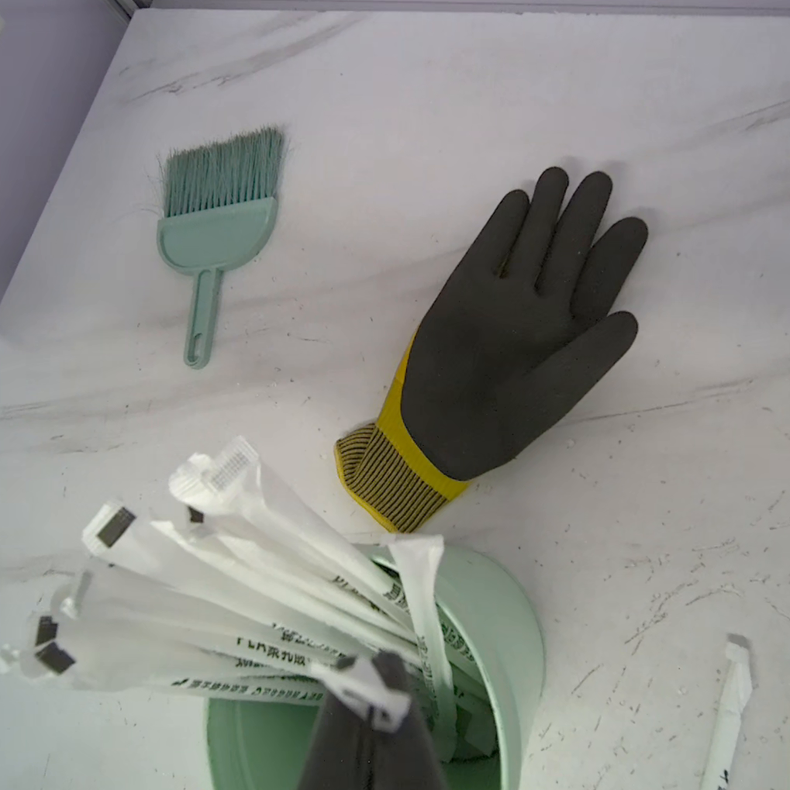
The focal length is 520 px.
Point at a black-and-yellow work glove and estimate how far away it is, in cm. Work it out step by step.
Location: (520, 337)
Opposite edges: (391, 529), (600, 222)
Span in the image = √((600 − 391)² + (529 − 222)²) = 371 px
Real span ≈ 21.3 cm
Distance from the camera = focal length × real span / span in the image = 520 × 21.3 / 371 = 29.9 cm
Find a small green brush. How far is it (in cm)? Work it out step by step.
Location: (220, 179)
Opposite edges: (199, 368), (226, 140)
Span in the image = √((226 − 199)² + (368 − 140)²) = 230 px
Real span ≈ 19.1 cm
Distance from the camera = focal length × real span / span in the image = 520 × 19.1 / 230 = 43.2 cm
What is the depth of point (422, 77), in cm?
40.6
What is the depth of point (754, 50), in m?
0.318
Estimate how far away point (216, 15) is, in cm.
52.1
